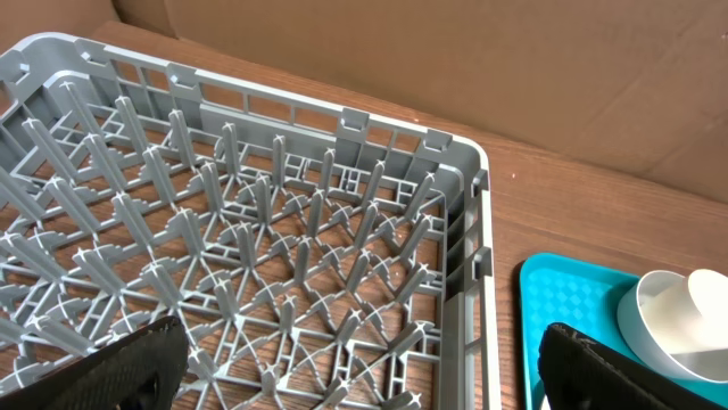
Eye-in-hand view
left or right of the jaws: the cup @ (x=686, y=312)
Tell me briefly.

Right!

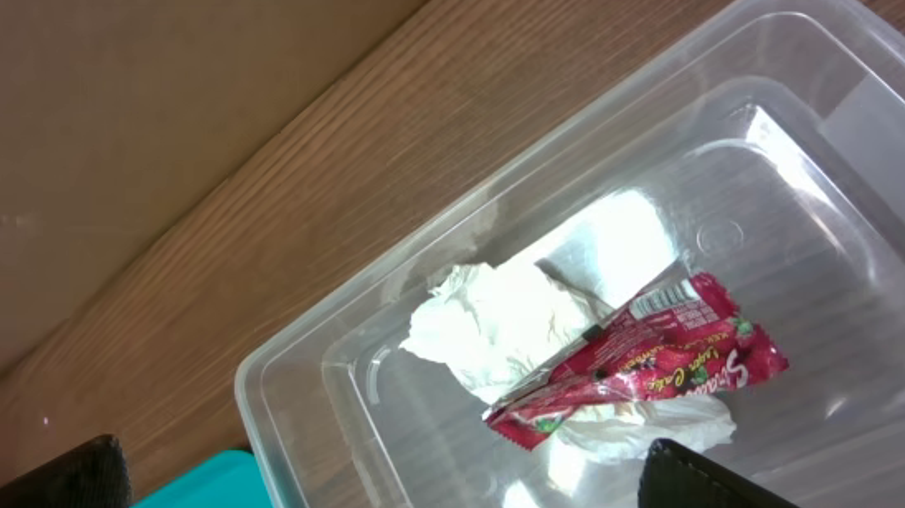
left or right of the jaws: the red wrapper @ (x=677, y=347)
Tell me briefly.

Right!

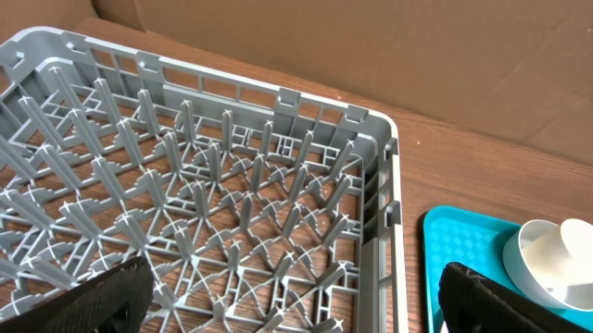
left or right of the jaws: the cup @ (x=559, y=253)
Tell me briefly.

Right!

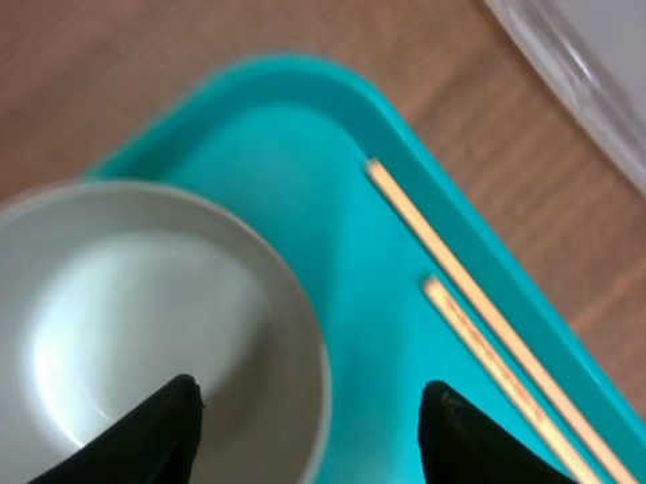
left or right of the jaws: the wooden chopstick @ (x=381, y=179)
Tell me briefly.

Right!

